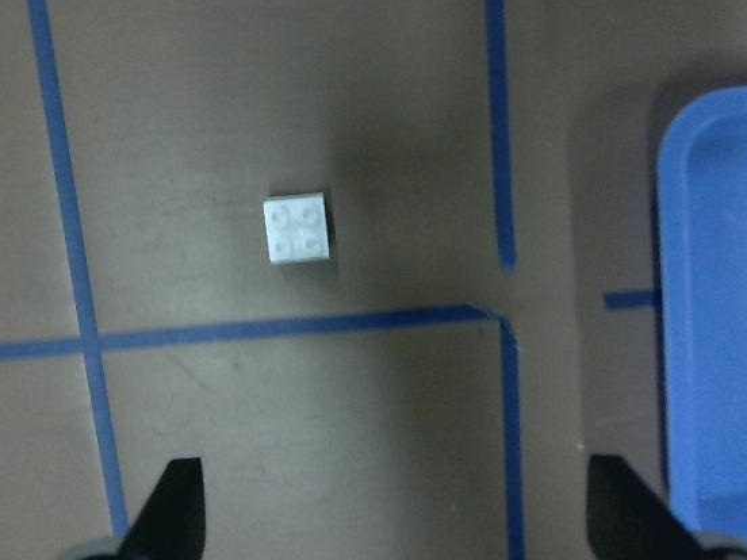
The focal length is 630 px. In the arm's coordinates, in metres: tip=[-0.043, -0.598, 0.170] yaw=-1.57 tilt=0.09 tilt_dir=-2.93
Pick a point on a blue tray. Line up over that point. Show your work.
Blue tray: pixel (720, 148)
Spot straight below the gripper: (365, 275)
Gap right in the image ≈ 0.190 m
Gap up in the image ≈ 0.069 m
Image right, in the arm's axes = (cos(yaw), sin(yaw)) = (cos(-1.57), sin(-1.57)) = (0.001, -1.000)
Image up, in the arm's axes = (-sin(yaw), cos(yaw)) = (1.000, 0.001)
Move = gap right × image right + gap up × image up = 0.190 × (0.001, -1.000) + 0.069 × (1.000, 0.001) = (0.069, -0.190) m
Goal = tip + move = (-0.043, -0.598) + (0.069, -0.190) = (0.026, -0.788) m
Length of the move = √(0.069² + (-0.190)²) = 0.202 m
Already lined up (within 0.02 m)? 0.202 ≥ 0.02, so no
